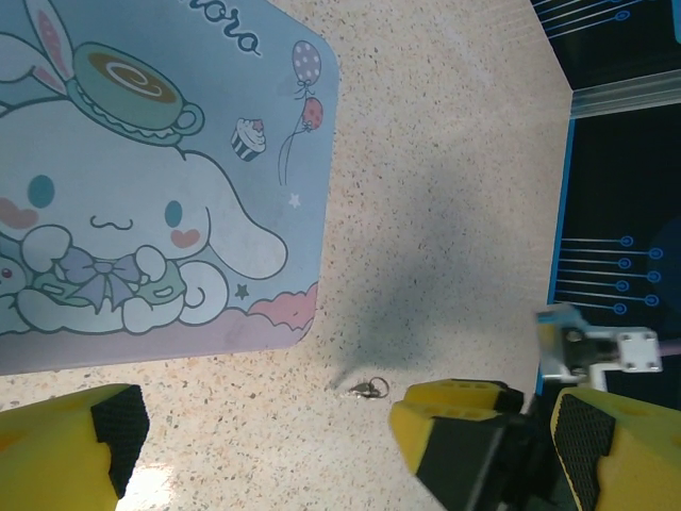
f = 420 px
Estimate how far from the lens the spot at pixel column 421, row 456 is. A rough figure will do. Around 23 cm
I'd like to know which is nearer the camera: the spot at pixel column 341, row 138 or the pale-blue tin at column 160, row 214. The pale-blue tin at column 160, row 214
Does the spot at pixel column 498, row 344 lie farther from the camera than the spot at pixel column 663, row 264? No
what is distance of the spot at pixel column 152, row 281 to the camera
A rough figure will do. Around 13 cm
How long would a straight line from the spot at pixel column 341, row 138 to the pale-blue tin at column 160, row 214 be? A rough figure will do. Around 19 cm
